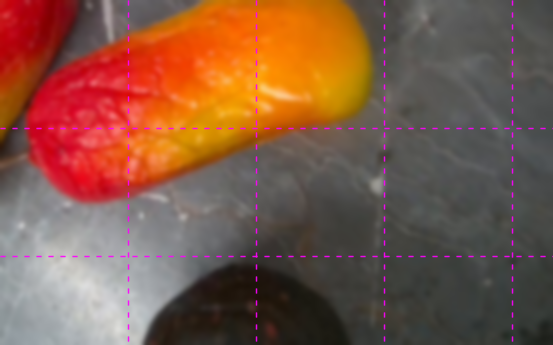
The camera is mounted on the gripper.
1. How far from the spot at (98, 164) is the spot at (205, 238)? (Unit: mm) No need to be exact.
42 mm.
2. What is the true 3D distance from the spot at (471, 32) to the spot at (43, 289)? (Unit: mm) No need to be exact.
141 mm.
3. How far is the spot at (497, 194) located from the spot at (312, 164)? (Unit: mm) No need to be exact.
48 mm.
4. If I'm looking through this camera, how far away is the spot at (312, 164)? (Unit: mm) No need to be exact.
117 mm.
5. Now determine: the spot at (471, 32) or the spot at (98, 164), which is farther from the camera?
The spot at (471, 32).
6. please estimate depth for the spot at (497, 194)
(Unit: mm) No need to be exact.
115 mm.
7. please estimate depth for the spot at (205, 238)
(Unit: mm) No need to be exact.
120 mm.
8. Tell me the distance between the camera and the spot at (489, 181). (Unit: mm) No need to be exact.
115 mm.
